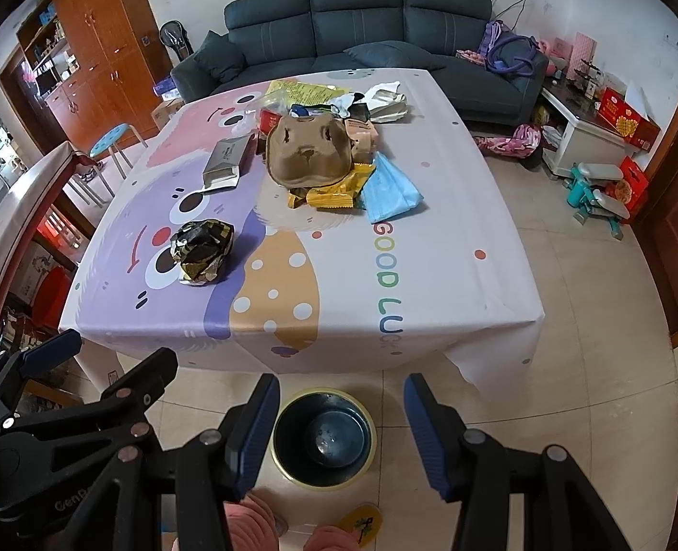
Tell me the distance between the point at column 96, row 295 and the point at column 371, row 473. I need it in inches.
around 31.1 inches
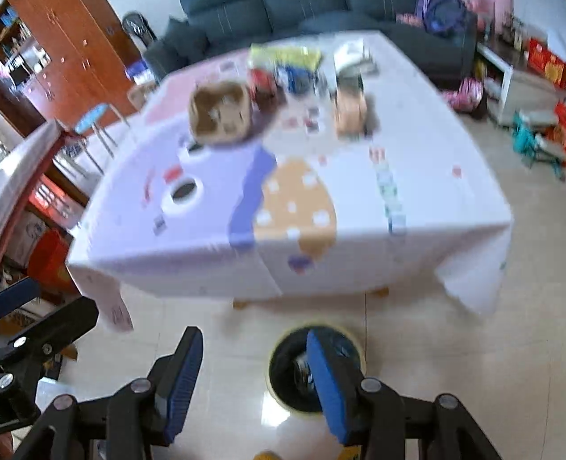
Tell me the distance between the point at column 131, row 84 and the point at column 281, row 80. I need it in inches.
around 89.1 inches
